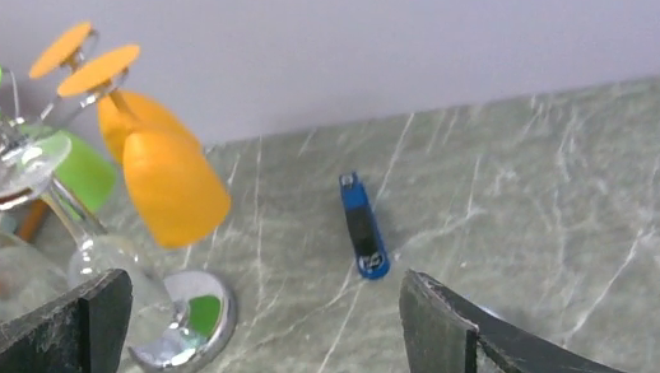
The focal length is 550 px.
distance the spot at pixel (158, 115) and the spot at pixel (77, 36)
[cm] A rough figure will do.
10
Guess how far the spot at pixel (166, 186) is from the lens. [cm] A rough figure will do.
47
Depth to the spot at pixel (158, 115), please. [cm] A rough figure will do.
51
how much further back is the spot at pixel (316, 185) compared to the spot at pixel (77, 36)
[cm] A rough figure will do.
28
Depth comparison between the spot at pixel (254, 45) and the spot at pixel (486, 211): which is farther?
spot at pixel (254, 45)
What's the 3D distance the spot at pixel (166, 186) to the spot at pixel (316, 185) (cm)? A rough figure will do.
32
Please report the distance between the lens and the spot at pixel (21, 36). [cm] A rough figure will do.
80
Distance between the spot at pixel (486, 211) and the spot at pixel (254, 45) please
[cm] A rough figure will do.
38
